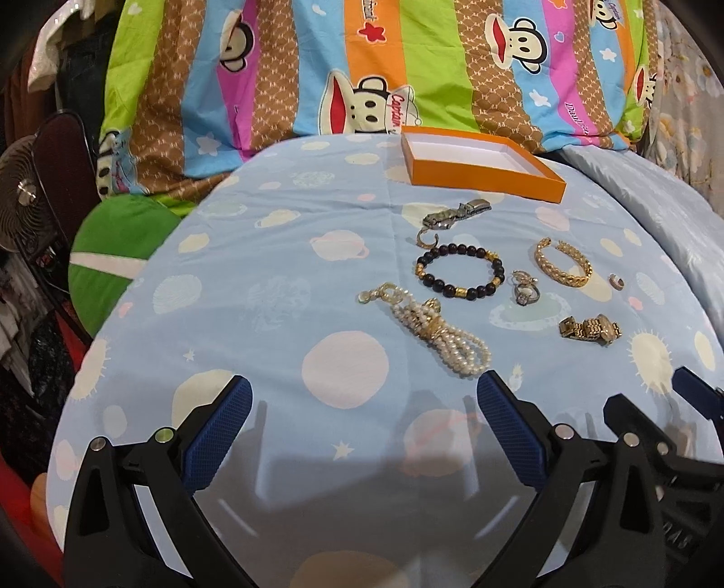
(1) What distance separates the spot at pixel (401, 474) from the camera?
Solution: Approximately 10.6 cm.
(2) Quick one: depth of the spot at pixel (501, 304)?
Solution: The camera is 17.2 cm from the spot at pixel (501, 304).
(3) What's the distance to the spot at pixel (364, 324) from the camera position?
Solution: Depth: 16.7 cm.
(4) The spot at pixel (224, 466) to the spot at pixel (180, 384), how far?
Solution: Estimated: 6.0 cm.
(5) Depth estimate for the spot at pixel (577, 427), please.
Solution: The camera is 10.6 cm from the spot at pixel (577, 427).
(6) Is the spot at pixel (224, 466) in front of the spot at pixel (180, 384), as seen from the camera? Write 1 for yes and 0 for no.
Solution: 1
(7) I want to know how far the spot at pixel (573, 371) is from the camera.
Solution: 13.1 cm.
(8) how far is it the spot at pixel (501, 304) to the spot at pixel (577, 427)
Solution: roughly 9.7 cm
